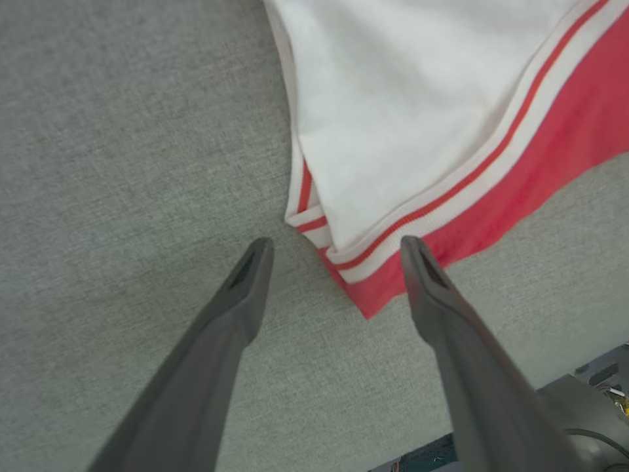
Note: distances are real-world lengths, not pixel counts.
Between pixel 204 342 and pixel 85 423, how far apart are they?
125 mm

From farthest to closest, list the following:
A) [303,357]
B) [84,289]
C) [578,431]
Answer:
[578,431], [303,357], [84,289]

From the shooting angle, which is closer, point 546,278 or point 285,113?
point 285,113

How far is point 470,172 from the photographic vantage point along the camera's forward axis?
128 mm

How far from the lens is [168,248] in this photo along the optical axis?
125 millimetres

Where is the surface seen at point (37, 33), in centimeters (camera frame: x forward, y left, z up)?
(10.0, 9.1, 6.6)

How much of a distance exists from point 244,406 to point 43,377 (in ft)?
0.281

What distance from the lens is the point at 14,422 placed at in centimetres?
13.8

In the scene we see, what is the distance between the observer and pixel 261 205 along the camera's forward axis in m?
0.125

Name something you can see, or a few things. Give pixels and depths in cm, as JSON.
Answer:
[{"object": "garment", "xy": [626, 79], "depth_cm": 13.1}]

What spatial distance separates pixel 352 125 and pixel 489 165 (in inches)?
2.34

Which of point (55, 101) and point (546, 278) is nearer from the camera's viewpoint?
point (55, 101)

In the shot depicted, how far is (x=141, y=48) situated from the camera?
0.105 metres

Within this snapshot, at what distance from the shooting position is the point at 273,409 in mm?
157

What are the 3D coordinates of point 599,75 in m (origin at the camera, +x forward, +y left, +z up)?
(0.127, -0.124, 0.070)

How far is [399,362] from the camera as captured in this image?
0.530 feet

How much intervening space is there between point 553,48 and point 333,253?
0.120 metres

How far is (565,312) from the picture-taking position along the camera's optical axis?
0.562 feet
